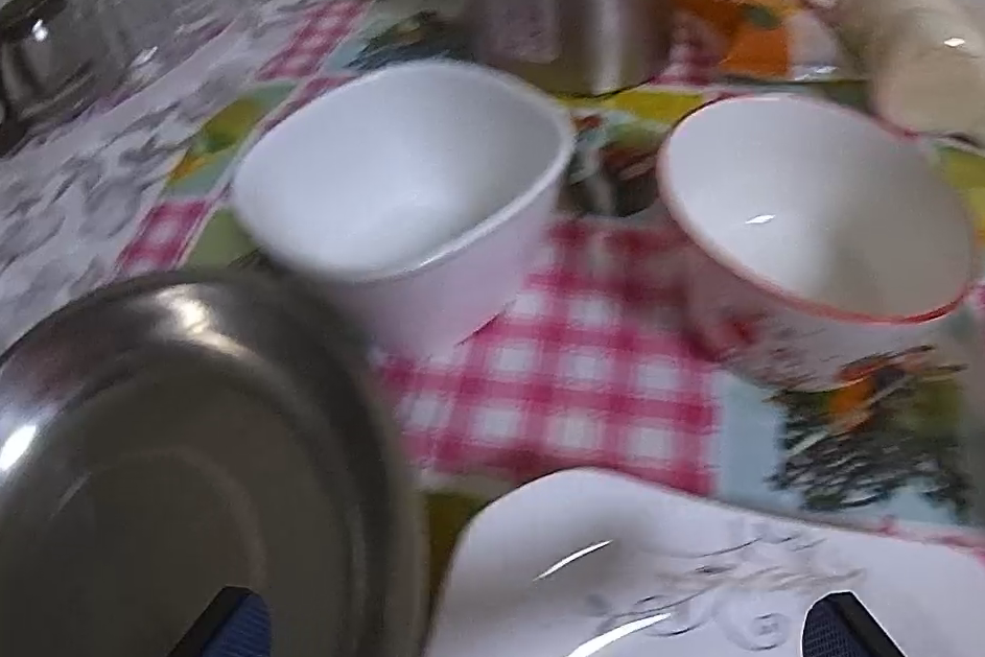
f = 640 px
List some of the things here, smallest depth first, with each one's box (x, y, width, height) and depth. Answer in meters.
white bowl with red rim: [658, 95, 324, 295], 0.244 m
small white bowl: [231, 62, 341, 293], 0.269 m

